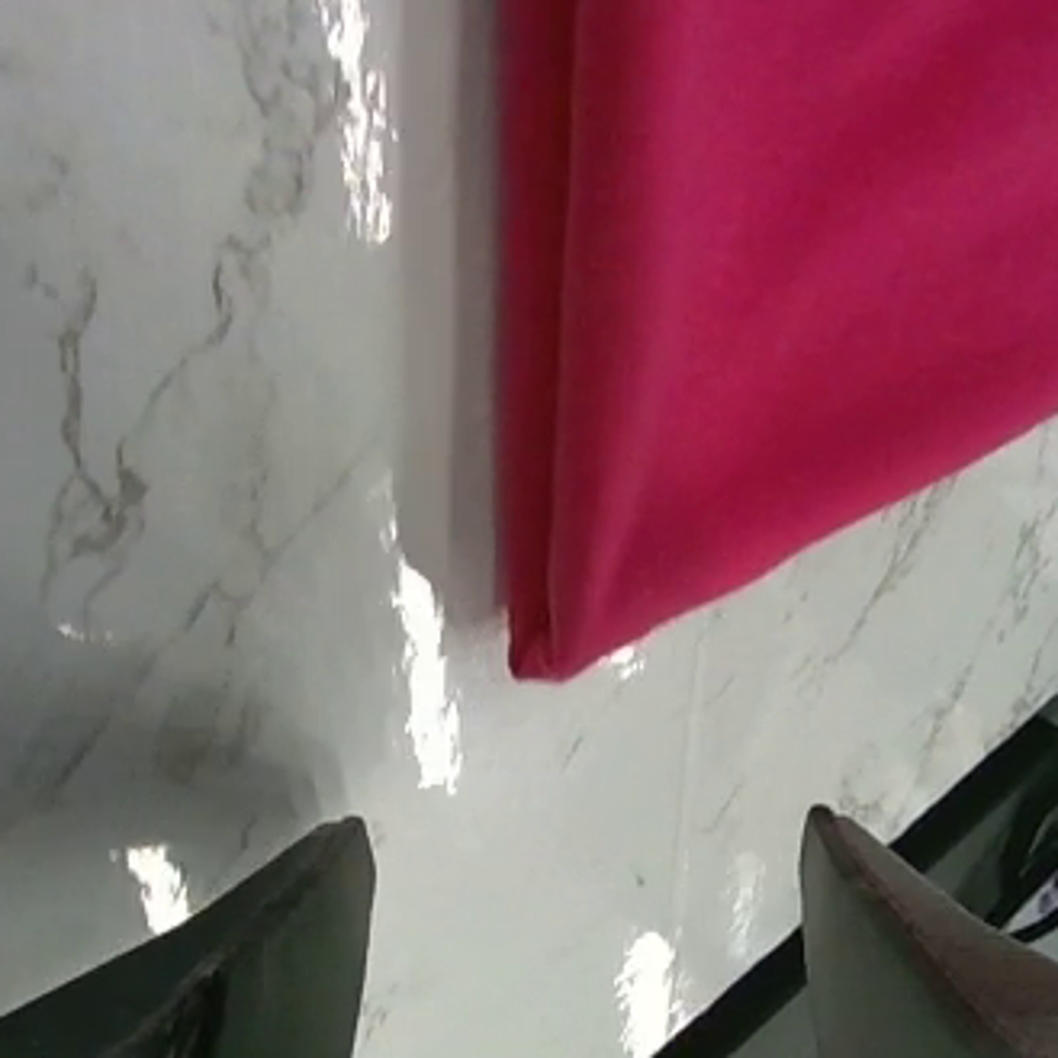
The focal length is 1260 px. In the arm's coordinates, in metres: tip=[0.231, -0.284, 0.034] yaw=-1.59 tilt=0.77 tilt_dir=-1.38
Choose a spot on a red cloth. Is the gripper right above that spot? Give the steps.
Red cloth: pixel (863, 184)
Where the gripper would land: (443, 737)
Error right in the picture ≈ 0.055 m
Error up in the picture ≈ 0.060 m
Picture right, in the arm's axes = (cos(yaw), sin(yaw)) = (cos(-1.59), sin(-1.59)) = (-0.019, -1.000)
Picture up, in the arm's axes = (-sin(yaw), cos(yaw)) = (1.000, -0.019)
Move = error right × picture right + error up × picture up = 0.055 × (-0.019, -1.000) + 0.060 × (1.000, -0.019) = (0.059, -0.056) m
Goal = tip + move = (0.231, -0.284) + (0.059, -0.056) = (0.290, -0.340) m
Length of the move = √(0.059² + (-0.056)²) = 0.081 m
Lined up (within 0.02 m)? 0.081 ≥ 0.02, so no
